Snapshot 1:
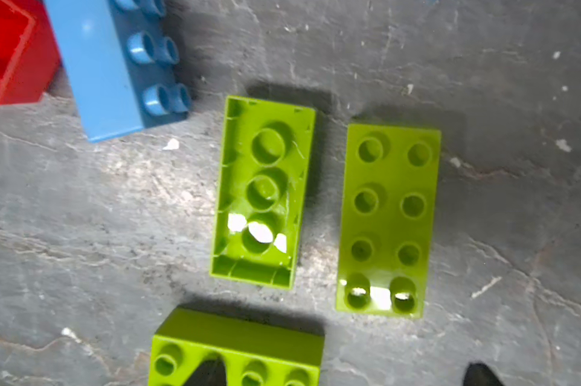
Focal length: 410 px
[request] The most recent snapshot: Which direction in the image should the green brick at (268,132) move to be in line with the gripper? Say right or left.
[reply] right
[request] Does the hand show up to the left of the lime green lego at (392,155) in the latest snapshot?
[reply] yes
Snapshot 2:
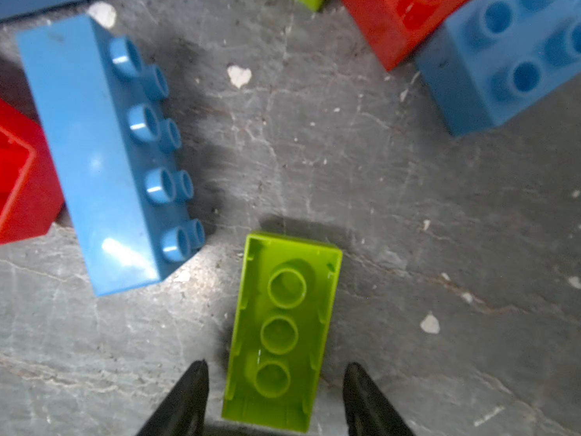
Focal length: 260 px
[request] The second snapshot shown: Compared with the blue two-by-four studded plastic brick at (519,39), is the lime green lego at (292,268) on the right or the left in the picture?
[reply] left
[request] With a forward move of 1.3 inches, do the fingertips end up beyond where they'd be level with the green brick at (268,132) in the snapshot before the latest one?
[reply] no
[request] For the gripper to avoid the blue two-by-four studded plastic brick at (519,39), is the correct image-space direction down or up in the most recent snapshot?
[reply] down
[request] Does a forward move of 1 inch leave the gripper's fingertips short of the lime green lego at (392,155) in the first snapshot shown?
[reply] yes
